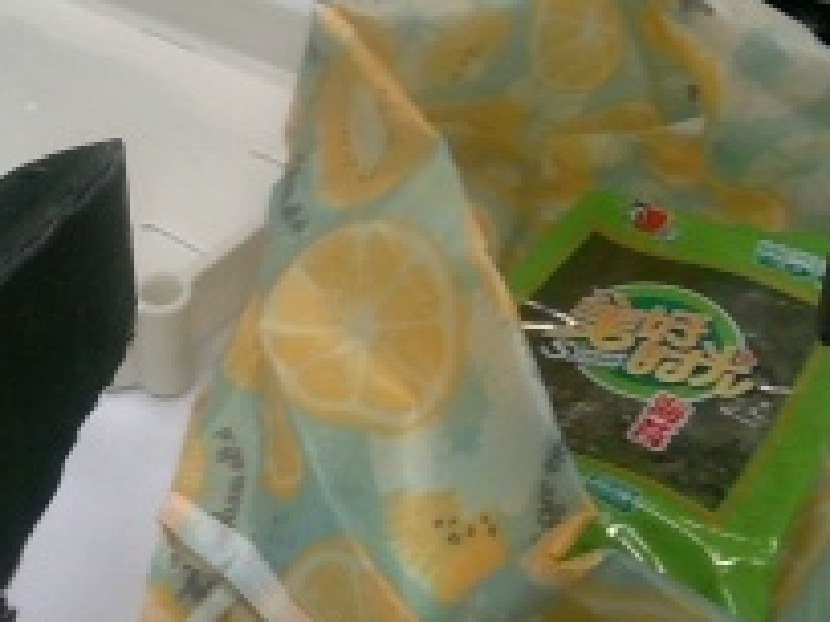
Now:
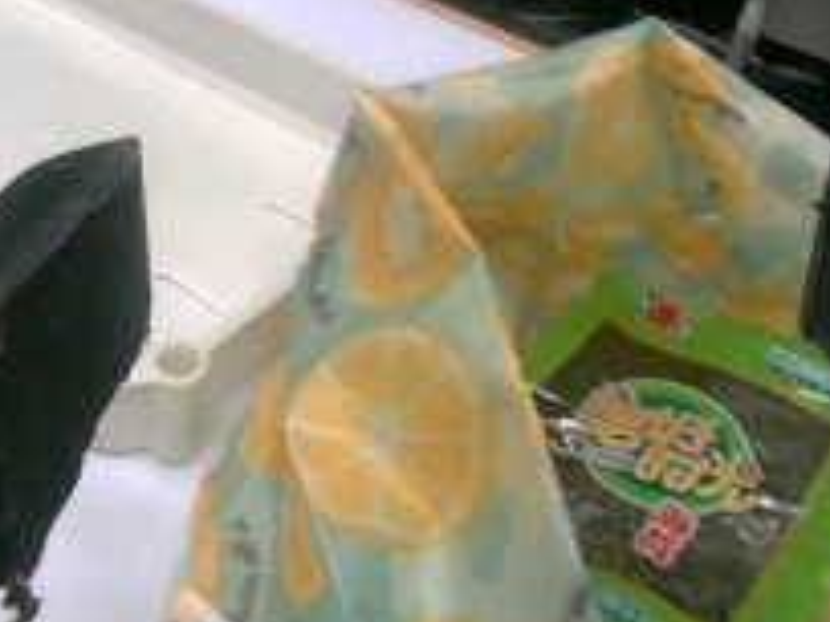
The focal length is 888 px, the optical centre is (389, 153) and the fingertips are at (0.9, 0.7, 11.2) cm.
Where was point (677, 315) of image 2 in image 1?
[664, 220]
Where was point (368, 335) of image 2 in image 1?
[337, 233]
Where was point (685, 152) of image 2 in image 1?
[659, 56]
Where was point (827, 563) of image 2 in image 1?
[823, 437]
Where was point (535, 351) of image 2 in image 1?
[523, 265]
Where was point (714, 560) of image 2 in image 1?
[709, 442]
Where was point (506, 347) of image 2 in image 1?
[473, 229]
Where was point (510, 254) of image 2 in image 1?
[494, 175]
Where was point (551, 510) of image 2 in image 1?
[523, 376]
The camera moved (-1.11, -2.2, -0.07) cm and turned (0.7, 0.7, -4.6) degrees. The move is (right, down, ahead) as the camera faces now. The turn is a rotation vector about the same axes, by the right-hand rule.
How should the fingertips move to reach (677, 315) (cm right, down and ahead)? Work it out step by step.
Same point in image 1: (664, 220)
Lens distortion: small
Corrected for the turn = (664, 220) rotated by (-0.7, -0.7, 4.6) degrees = (646, 252)
Shift in y = 252 - 315 = -63 px
Pixels from centre = 252 - 153 = 99 px
Depth = (focal length * move down - pixels from centre * move ahead) / shift = (888 * (-2.2) - 99 * (-0.07)) / (-63) = (-1953.6 - (-6.93)) / (-63) = -1946.67 / (-63) = 30.9 cm
Right of the camera = (x - centre x) * depth / focal length = (677 - 389) * 30.9 / 888 = 10.0 cm
Down from the camera = (y - centre y) * depth / focal length = (315 - 153) * 30.9 / 888 = 5.6 cm
From the fingertips = (right, down, depth) - fingertips = (10.0, 5.6, 30.9) - (0.9, 0.7, 11.2) = (9.1, 4.9, 19.7) cm
Between the fingers? no
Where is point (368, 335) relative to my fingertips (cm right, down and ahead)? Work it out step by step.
Same point in image 1: (337, 233)
Lens distortion: small
Corrected for the turn = (337, 233) rotated by (-0.7, -0.7, 4.6) degrees = (319, 239)
Shift in y = 239 - 335 = -96 px
Pixels from centre = 239 - 153 = 86 px
Depth = (focal length * move down - pixels from centre * move ahead) / shift = (888 * (-2.2) - 86 * (-0.07)) / (-96) = (-1953.6 - (-6.02)) / (-96) = -1947.58 / (-96) = 20.3 cm
Right of the camera = (x - centre x) * depth / focal length = (368 - 389) * 20.3 / 888 = -0.5 cm
Down from the camera = (y - centre y) * depth / focal length = (335 - 153) * 20.3 / 888 = 4.2 cm
From the fingertips = (right, down, depth) - fingertips = (-0.5, 4.2, 20.3) - (0.9, 0.7, 11.2) = (-1.4, 3.5, 9.1) cm
Between the fingers? no
